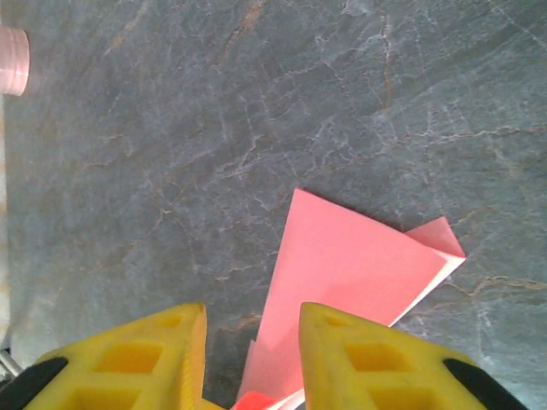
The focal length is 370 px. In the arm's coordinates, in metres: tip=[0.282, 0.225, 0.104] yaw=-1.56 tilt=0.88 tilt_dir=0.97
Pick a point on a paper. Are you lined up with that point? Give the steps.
Paper: pixel (343, 260)
Where the gripper would land if lowered straight down: (396, 266)
Offset right in the image ≈ -0.026 m
Offset up in the image ≈ -0.002 m
Image right, in the arm's axes = (cos(yaw), sin(yaw)) = (cos(-1.56), sin(-1.56)) = (0.011, -1.000)
Image up, in the arm's axes = (-sin(yaw), cos(yaw)) = (1.000, 0.011)
Move = offset right × image right + offset up × image up = -0.026 × (0.011, -1.000) + (-0.002) × (1.000, 0.011) = (-0.002, 0.026) m
Goal = tip + move = (0.282, 0.225) + (-0.002, 0.026) = (0.280, 0.251) m
Length of the move = √((-0.002)² + 0.026²) = 0.026 m
Lined up (within 0.02 m)? 0.026 ≥ 0.02, so no
